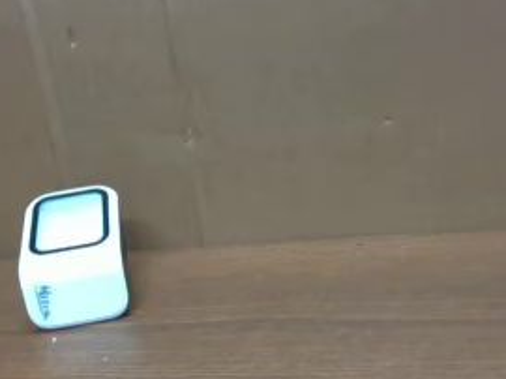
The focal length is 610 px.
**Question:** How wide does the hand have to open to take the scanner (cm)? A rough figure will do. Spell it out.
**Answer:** Nine centimetres.

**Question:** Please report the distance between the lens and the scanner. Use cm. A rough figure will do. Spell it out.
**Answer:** Fifty-three centimetres.

